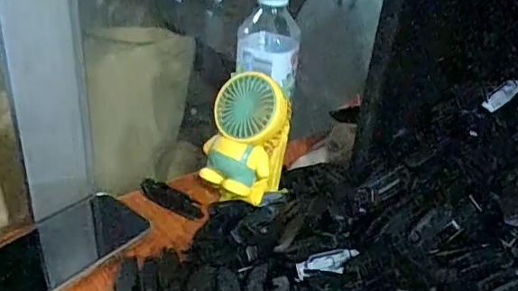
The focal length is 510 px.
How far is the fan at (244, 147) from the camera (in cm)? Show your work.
Opposite edges: (258, 72), (234, 199)
True span ≈ 12.3 cm
Span in the image = sqrt((258 - 234)^2 + (199 - 72)^2) = 129 px
Depth = focal length * true span / span in the image = 510 * 12.3 / 129 = 48.6 cm
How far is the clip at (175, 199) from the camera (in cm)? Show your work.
Opposite edges: (141, 183), (204, 215)
True span ≈ 7.3 cm
Span in the image = sqrt((204 - 141)^2 + (215 - 183)^2) = 71 px
Depth = focal length * true span / span in the image = 510 * 7.3 / 71 = 52.4 cm
